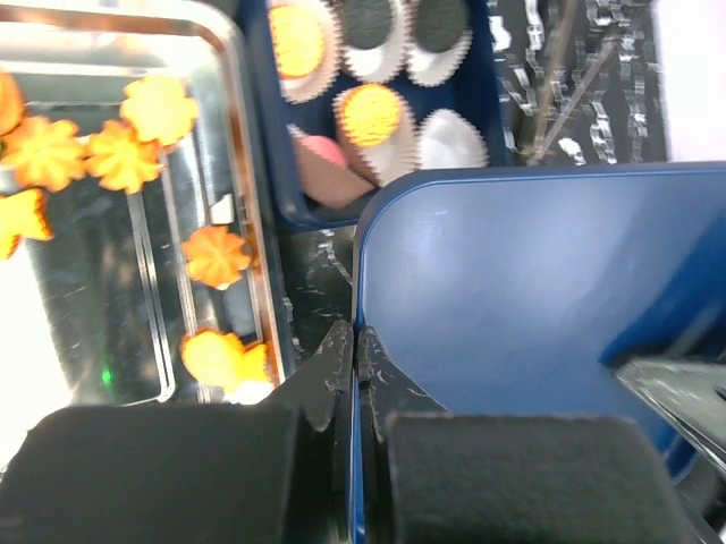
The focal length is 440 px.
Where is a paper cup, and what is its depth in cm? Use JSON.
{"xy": [449, 142], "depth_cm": 38.5}
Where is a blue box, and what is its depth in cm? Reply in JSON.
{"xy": [470, 93], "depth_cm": 38.0}
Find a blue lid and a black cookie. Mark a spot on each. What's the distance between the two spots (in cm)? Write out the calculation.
Blue lid: pixel (505, 280), depth ~ 15.8 cm
Black cookie: pixel (442, 19), depth ~ 35.8 cm
Gap across the image ~ 21.2 cm
Depth gap = 35.8 - 15.8 = 20.0 cm
Distance = sqrt(gap across the image**2 + depth gap**2) = sqrt(21.2**2 + 20.0**2) = 29.1 cm
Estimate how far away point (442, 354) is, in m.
0.168
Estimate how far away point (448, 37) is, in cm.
36.3
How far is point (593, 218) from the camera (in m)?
0.153
